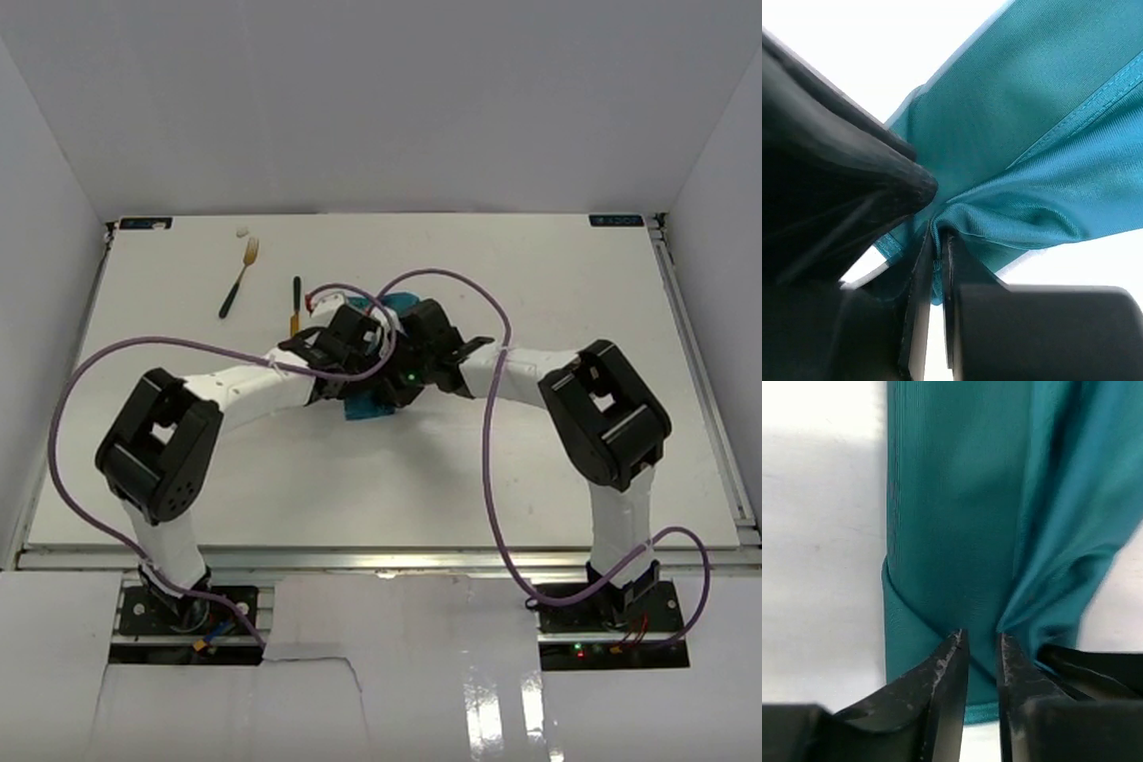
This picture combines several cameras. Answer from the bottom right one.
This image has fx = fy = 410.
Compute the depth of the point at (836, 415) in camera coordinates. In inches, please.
6.2 in

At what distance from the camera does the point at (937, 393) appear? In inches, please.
6.2 in

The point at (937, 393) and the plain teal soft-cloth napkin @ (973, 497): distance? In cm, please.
4.0 cm

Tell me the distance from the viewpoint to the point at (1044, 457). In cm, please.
16.3 cm

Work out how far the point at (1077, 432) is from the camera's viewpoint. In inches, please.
6.3 in

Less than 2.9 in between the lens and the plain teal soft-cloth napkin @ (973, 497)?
No

